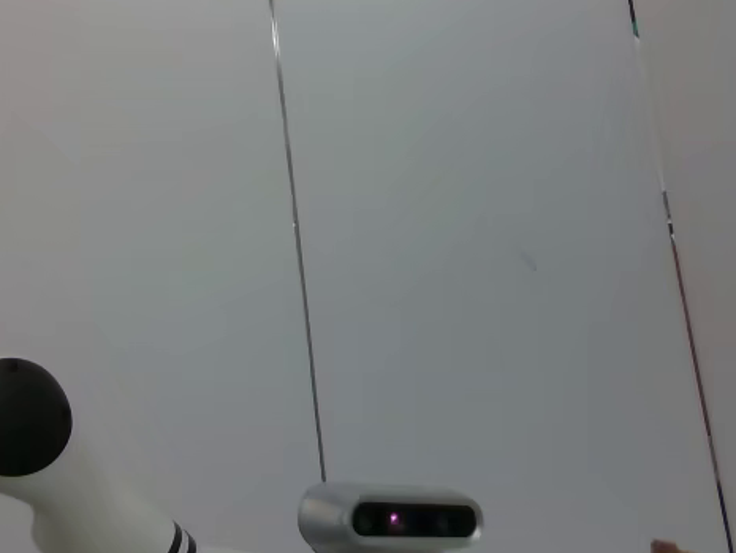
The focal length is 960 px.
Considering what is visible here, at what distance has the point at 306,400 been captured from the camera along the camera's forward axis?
0.85m

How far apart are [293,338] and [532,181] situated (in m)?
0.28

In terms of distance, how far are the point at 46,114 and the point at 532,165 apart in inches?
17.62

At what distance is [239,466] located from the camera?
83.1 cm

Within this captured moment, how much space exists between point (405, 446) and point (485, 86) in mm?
353

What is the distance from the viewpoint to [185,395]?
82.8 centimetres

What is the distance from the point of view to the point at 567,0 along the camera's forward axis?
958 millimetres

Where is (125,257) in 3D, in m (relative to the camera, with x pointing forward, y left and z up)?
(0.829, 0.207, 0.017)

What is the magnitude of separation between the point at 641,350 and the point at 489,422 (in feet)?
0.56

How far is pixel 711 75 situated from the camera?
2.871 ft

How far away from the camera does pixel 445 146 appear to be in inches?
35.90

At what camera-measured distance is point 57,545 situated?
52.2 centimetres

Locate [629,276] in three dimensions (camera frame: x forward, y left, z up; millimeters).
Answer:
(937, -257, 0)

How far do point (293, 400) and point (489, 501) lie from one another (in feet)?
0.67

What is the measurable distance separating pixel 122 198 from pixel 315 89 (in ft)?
0.66

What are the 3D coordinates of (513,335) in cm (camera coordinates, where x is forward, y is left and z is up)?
(90.5, -13.8, -5.5)

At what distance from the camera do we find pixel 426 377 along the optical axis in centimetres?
88.1

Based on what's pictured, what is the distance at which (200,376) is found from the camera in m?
0.83
